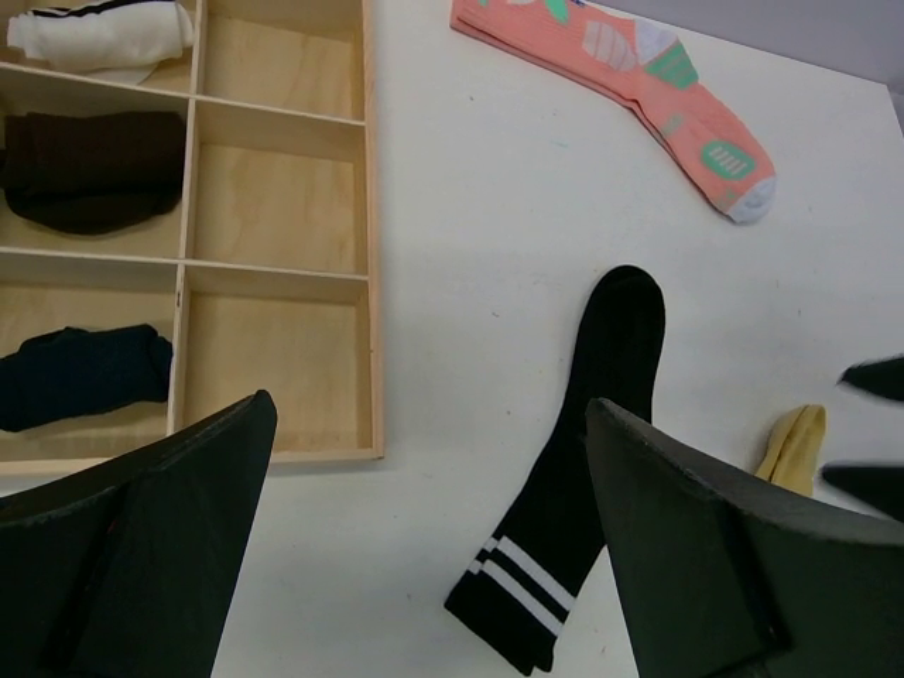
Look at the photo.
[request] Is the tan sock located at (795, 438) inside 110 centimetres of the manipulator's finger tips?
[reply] Yes
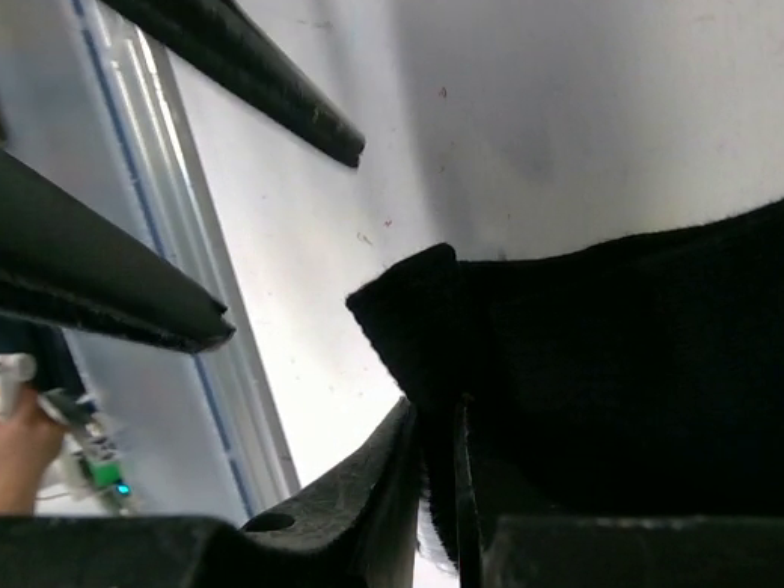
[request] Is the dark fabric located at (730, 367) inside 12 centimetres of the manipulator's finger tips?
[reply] Yes
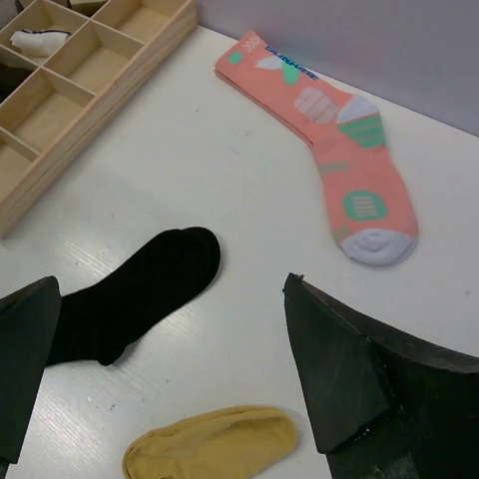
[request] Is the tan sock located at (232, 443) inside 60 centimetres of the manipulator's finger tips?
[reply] Yes
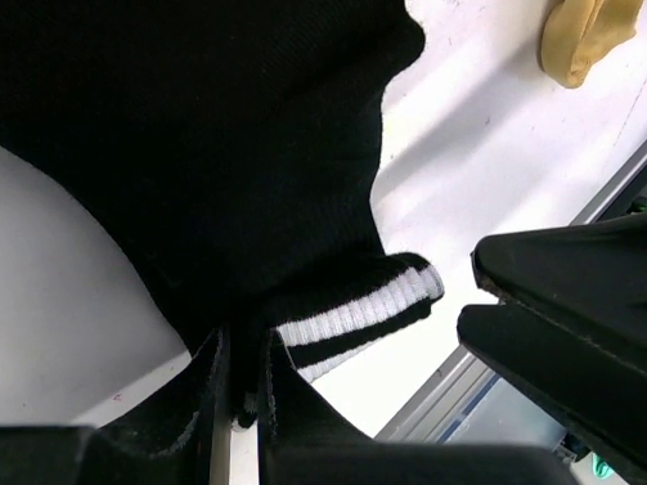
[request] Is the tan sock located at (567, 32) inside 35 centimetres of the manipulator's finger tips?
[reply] Yes
